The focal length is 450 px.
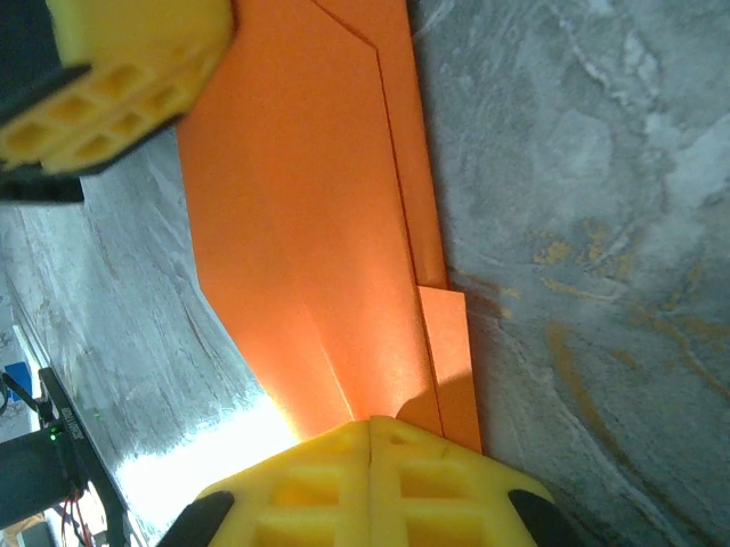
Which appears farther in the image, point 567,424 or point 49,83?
point 49,83

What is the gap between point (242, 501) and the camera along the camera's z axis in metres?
0.06

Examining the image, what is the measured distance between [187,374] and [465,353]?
0.430 feet

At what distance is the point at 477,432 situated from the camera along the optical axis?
77mm

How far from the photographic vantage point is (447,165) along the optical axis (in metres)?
0.07

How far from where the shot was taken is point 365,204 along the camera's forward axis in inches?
3.24

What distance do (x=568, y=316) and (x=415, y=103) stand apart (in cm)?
4.1

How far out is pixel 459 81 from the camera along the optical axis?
0.07 m

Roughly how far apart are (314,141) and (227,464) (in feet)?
0.41

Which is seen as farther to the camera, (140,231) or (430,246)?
(140,231)

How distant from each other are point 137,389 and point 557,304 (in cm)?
22.2

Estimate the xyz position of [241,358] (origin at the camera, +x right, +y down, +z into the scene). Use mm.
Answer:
(-38, 26, 137)

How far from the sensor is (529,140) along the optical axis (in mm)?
63

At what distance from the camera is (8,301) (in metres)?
0.57

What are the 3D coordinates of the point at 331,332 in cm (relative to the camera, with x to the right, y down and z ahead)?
(-0.8, 1.3, 9.8)

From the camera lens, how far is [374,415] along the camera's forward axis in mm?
91

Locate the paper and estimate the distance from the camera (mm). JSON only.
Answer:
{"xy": [308, 229], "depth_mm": 96}
